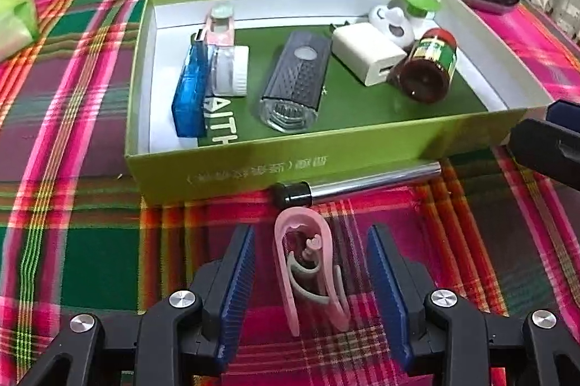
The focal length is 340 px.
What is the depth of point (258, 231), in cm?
14.1
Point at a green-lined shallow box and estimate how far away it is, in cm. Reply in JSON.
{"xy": [367, 129], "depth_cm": 13.6}
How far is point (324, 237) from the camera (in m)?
0.125
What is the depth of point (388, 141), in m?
0.147
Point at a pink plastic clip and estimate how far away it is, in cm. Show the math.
Location: (317, 267)
Edges: (278, 278), (336, 265)
Apparent size = sqrt((336 - 278)**2 + (278 - 265)**2) = 59 px
Real size ~ 2.1 cm
Depth = focal length * real size / apparent size = 340 * 2.1 / 59 = 12.1 cm
